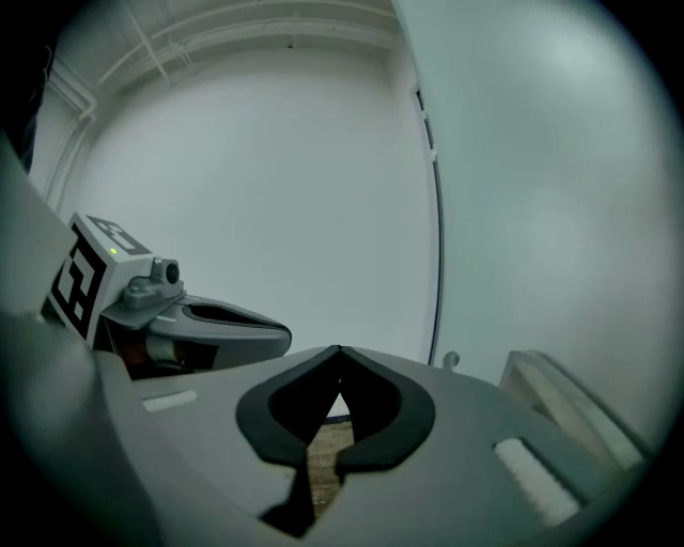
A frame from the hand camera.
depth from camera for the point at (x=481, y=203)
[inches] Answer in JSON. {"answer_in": 18.5}
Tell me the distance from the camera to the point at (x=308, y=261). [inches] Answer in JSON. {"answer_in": 30.8}
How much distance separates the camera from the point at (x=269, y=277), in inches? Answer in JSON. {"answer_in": 29.2}
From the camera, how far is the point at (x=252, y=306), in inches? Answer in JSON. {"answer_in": 28.4}
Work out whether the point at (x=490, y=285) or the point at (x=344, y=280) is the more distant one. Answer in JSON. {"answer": "point at (x=344, y=280)"}
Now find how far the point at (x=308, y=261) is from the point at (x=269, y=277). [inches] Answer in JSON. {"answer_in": 8.0}
